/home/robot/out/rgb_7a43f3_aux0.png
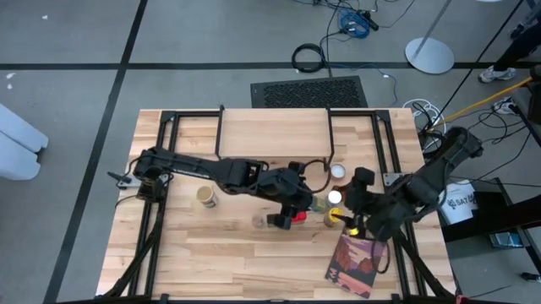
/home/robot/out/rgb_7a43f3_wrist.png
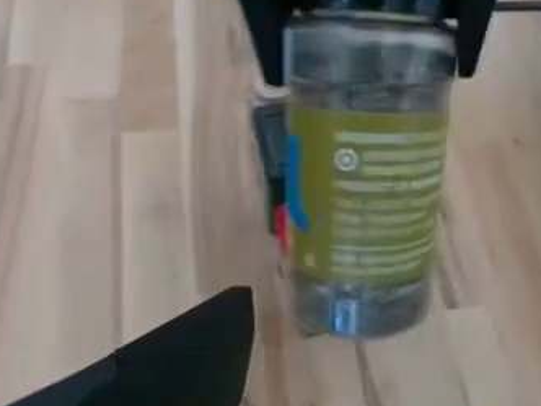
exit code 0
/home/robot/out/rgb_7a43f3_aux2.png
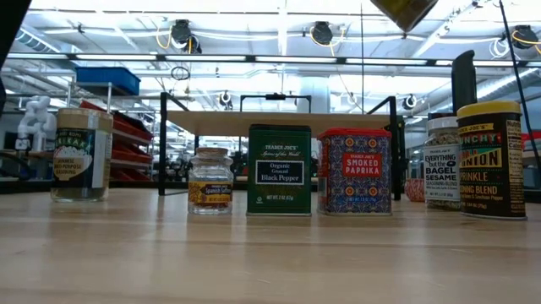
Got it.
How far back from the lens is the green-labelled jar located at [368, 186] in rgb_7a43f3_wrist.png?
Approx. 5.0 inches
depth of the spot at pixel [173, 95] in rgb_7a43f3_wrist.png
Approx. 18.1 inches
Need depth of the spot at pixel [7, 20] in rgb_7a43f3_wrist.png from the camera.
Approx. 19.6 inches
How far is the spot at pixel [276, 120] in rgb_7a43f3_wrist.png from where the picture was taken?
Approx. 13.6 inches
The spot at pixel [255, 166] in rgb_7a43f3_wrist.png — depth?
Approx. 16.7 inches
